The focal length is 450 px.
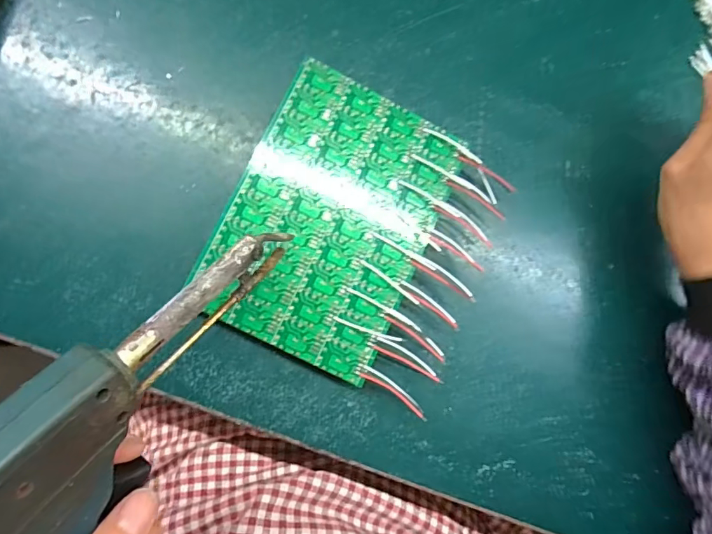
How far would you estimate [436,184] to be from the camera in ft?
0.948

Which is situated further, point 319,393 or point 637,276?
point 637,276

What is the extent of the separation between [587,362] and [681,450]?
0.075 meters

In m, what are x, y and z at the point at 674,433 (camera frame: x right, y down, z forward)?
(0.208, 0.110, 0.316)

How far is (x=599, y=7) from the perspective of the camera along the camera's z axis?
0.343m

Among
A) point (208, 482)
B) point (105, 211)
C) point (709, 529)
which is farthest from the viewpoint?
point (208, 482)

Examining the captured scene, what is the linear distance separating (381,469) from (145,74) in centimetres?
28.6

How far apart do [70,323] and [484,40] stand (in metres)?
0.326

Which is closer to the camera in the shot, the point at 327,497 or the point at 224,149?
the point at 224,149

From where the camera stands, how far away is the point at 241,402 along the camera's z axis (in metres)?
0.266

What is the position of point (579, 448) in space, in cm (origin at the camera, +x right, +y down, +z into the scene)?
(14.4, 11.8, 30.6)

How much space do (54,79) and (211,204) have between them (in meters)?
0.120

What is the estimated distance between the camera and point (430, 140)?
0.291 meters

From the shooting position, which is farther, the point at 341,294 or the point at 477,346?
the point at 477,346

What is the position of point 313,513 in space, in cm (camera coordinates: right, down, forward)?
(-3.2, 17.8, 32.2)

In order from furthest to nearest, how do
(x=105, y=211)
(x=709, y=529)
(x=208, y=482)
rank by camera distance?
(x=208, y=482)
(x=709, y=529)
(x=105, y=211)

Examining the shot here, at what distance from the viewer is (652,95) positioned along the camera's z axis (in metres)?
0.343

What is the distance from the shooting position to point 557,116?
325 millimetres

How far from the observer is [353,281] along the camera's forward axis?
0.272 m

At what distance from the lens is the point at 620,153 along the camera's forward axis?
33.3 cm

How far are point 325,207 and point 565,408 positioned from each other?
0.204 meters

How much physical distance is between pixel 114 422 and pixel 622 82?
382 millimetres

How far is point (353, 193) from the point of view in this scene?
27.6cm
